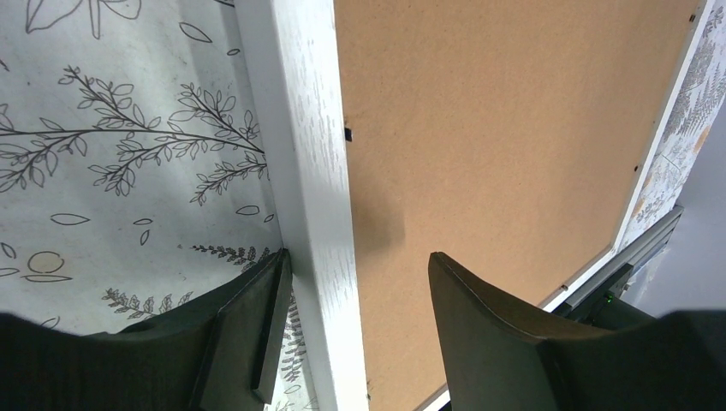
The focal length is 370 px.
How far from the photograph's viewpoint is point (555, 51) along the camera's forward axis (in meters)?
0.20

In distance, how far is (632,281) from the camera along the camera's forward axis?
0.59m

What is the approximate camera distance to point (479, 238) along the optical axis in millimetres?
217

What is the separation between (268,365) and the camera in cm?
11.4

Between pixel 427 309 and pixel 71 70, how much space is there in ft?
0.62

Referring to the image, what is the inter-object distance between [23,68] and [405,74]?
112 millimetres

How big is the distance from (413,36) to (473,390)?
0.389 feet

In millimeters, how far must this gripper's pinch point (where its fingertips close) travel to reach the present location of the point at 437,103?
73

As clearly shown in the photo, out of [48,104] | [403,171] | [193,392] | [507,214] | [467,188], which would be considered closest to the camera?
[193,392]

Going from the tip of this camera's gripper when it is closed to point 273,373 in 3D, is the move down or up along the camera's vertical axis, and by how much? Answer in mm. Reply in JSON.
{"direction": "down", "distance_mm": 36}

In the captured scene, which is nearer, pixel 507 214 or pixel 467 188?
pixel 467 188

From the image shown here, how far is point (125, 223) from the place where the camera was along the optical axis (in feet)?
0.36

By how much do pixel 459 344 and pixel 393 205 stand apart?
0.07 m

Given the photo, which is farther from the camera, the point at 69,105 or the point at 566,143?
the point at 566,143

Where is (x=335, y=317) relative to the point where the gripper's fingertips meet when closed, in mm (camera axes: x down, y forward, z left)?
(26, 3, 10)

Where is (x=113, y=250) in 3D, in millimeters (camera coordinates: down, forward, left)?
(12, 111, 77)

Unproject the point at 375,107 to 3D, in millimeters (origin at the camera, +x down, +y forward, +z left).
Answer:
(-38, 138, -4)

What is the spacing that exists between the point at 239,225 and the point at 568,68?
0.657ft

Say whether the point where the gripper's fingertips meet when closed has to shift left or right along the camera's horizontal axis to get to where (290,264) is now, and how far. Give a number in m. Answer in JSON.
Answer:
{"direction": "left", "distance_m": 0.027}

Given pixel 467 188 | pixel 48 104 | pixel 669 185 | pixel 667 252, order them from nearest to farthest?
1. pixel 48 104
2. pixel 467 188
3. pixel 669 185
4. pixel 667 252

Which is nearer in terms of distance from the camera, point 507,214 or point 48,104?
point 48,104

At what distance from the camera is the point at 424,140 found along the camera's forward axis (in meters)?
0.16

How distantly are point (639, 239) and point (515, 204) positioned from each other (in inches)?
18.22

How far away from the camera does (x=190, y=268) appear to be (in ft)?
0.42

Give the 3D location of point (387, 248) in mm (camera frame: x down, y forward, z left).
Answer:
(18, 172, -10)

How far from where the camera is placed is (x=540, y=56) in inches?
7.46

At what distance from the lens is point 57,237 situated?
101mm
